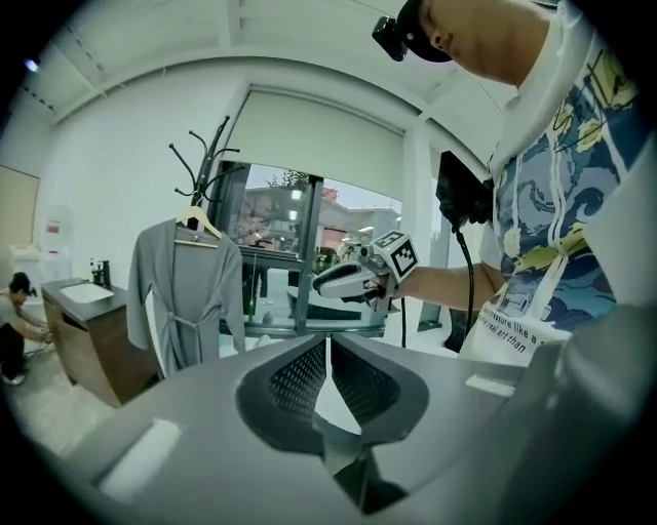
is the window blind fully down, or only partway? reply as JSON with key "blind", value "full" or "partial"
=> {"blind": "partial"}
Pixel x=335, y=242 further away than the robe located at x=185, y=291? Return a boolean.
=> True
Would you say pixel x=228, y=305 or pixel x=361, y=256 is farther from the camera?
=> Pixel x=228, y=305.
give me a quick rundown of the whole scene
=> A fisheye view of a white room, with a grey robe on a wooden hanger on a black coat stand near a window. On the right, someone in a patterned top and apron holds a white handheld device, with a black camera-like unit on their head. Another person is crouching at the far left, near a wood-sided cabinet.
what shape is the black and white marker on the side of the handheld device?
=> square
